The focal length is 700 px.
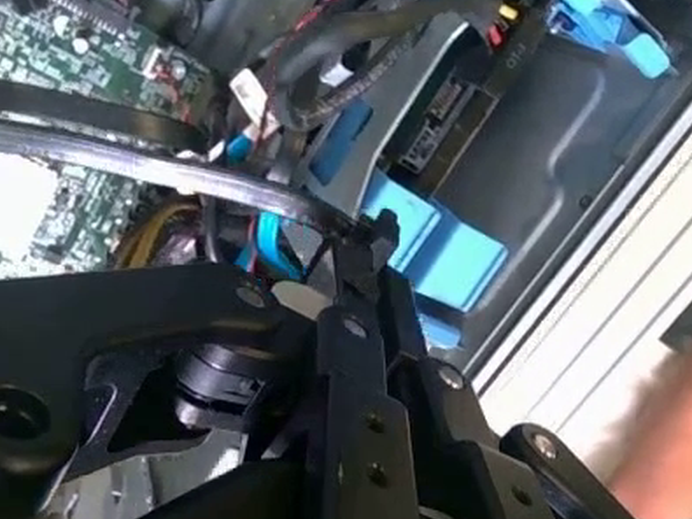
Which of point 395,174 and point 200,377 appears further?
point 395,174

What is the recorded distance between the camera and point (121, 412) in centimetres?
9.5

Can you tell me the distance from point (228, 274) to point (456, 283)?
4.94 inches

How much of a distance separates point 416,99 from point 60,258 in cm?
19.3

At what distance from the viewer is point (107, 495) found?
279 mm

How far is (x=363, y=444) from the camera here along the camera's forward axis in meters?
0.085

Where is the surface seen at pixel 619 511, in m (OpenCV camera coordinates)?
(0.041, 0.038, 0.103)

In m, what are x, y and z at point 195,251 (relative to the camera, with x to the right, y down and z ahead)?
(-0.061, -0.003, 0.280)

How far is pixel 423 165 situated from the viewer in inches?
8.23

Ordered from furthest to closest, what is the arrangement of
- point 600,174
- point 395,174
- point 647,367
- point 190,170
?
point 647,367 → point 600,174 → point 395,174 → point 190,170

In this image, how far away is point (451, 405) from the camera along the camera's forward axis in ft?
0.369

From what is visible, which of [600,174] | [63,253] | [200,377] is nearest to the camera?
[200,377]

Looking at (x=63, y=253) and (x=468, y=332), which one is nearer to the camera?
(x=468, y=332)

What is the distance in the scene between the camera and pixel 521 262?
0.242 metres

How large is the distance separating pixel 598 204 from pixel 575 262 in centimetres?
2.0

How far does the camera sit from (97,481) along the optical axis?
295 mm

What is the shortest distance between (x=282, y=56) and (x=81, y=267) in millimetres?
208

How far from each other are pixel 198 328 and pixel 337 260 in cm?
5.0

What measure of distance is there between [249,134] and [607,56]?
12.8 centimetres

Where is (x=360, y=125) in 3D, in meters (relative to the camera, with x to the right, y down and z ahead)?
(0.004, -0.042, 0.225)

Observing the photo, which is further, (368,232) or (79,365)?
(368,232)

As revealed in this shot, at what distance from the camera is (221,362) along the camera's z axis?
4.07 inches

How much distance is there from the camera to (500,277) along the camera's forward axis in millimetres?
246
